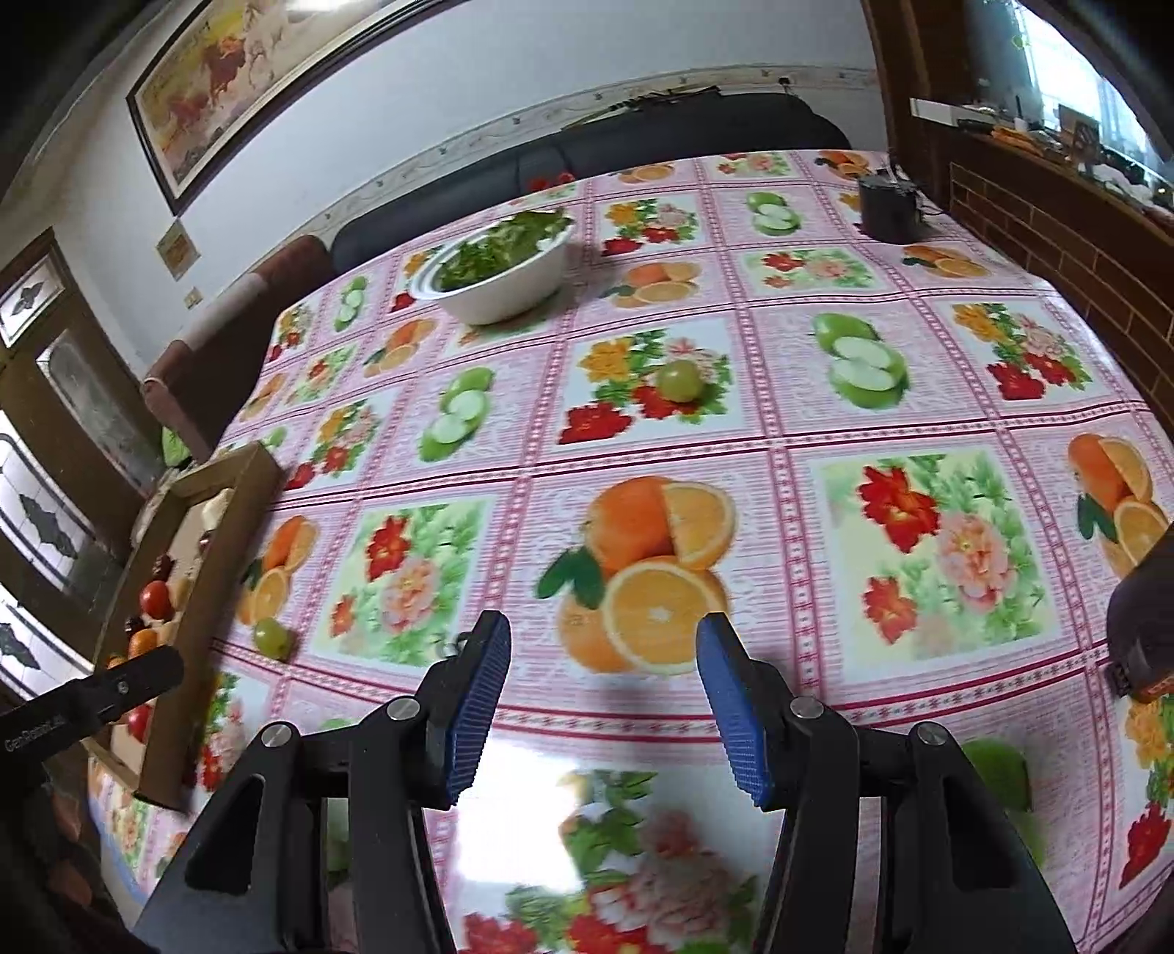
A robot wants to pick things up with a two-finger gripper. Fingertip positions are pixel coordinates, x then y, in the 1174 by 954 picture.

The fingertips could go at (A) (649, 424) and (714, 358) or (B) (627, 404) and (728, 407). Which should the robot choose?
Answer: A

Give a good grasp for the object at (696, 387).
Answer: [[626, 401], [734, 376]]

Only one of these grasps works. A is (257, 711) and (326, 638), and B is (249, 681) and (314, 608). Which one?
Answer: B

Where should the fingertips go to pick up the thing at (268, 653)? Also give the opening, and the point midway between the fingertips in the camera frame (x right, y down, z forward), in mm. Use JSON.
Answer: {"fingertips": [[263, 677], [293, 609]], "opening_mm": 44, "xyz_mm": [-179, 77, 197]}

